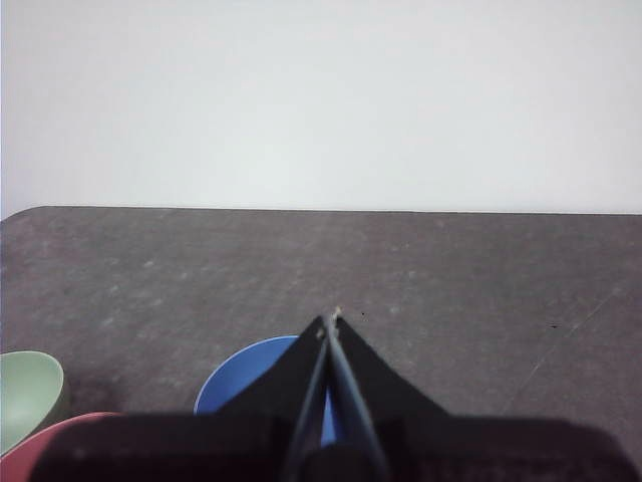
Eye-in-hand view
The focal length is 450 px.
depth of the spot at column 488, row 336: 0.526 meters
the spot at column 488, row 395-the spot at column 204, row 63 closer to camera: The spot at column 488, row 395
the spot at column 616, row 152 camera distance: 0.711 meters
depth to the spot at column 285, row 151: 0.813 meters
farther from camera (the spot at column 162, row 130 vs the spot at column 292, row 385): The spot at column 162, row 130
